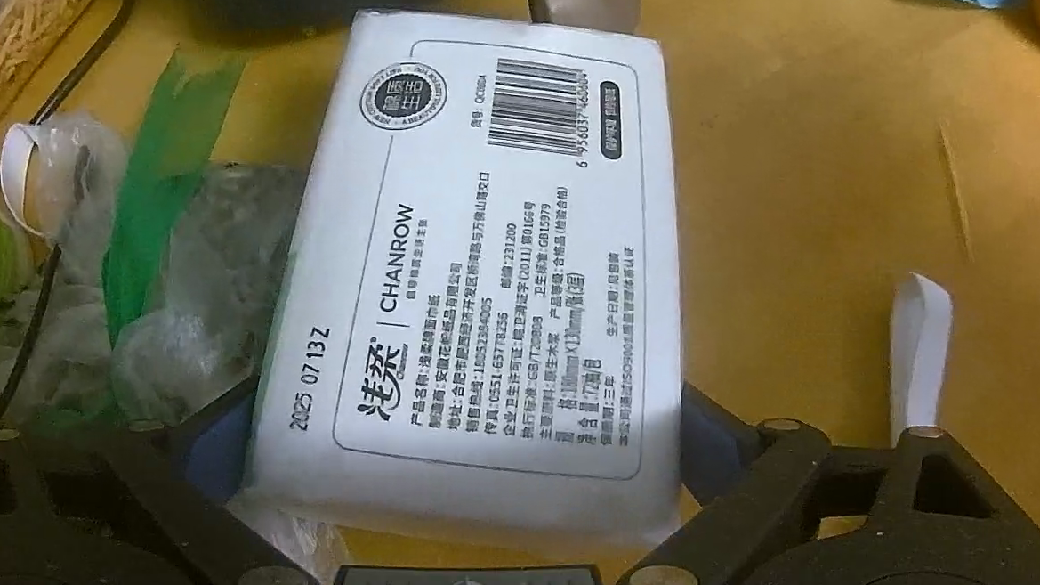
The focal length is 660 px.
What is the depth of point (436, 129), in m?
0.149
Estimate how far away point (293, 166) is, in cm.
22.1
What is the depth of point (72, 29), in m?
0.278
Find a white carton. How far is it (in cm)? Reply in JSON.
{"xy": [473, 358], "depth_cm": 12.3}
